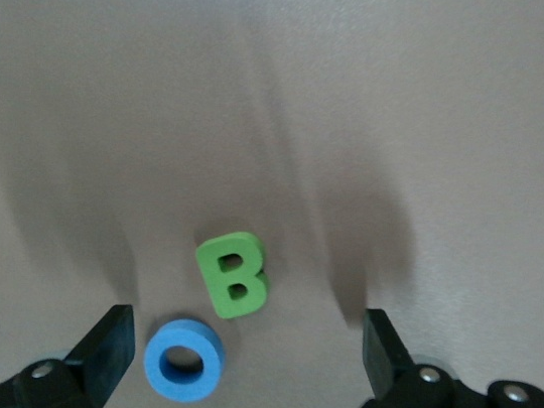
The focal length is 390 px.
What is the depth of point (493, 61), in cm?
13.9
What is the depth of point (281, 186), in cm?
15.3
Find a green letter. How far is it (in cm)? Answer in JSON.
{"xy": [232, 258], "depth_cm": 15.7}
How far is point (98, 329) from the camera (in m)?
0.128
